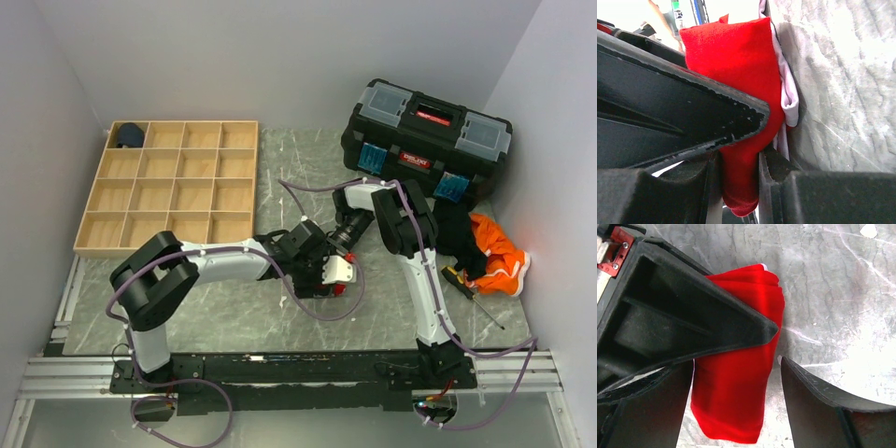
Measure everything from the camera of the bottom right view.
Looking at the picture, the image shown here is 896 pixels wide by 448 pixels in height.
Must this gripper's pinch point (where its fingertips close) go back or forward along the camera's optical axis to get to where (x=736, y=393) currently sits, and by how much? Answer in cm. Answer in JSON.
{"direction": "back", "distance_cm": 1.9}

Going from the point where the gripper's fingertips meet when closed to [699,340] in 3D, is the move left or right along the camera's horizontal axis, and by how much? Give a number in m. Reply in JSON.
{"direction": "left", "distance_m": 0.018}

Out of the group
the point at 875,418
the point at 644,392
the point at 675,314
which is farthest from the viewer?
the point at 675,314

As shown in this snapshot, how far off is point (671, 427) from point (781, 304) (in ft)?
0.313

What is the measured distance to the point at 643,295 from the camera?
9.2 centimetres

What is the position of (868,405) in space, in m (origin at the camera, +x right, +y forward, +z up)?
(0.039, 0.063, -0.022)

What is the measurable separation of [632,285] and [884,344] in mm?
162

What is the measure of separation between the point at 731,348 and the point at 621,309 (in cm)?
5.7

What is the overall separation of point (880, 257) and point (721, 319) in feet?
0.374

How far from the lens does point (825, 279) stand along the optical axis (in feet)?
0.465

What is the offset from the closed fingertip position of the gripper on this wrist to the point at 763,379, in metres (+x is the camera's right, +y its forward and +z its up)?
(0.018, -0.018, -0.010)

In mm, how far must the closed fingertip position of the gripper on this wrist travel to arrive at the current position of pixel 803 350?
52

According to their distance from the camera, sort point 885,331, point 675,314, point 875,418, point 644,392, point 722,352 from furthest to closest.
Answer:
point 885,331
point 722,352
point 675,314
point 644,392
point 875,418

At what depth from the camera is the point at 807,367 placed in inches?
6.20

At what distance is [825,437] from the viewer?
0.222 feet

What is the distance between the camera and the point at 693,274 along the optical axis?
0.092 meters

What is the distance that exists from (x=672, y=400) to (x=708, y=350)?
33 millimetres

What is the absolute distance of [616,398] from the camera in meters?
0.070

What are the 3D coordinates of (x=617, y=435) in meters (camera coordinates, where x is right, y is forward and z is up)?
(-0.040, 0.062, -0.031)

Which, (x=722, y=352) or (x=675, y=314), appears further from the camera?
(x=722, y=352)

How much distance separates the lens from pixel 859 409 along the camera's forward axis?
0.049 m

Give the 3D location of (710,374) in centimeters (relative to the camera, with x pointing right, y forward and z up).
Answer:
(-2.2, 12.7, -2.5)

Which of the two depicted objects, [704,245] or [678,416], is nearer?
[678,416]

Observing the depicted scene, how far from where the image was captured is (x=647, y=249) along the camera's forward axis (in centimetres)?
8.0

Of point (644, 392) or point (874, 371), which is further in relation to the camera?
point (874, 371)

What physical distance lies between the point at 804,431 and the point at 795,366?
0.038 metres

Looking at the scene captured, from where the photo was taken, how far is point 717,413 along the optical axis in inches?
5.21
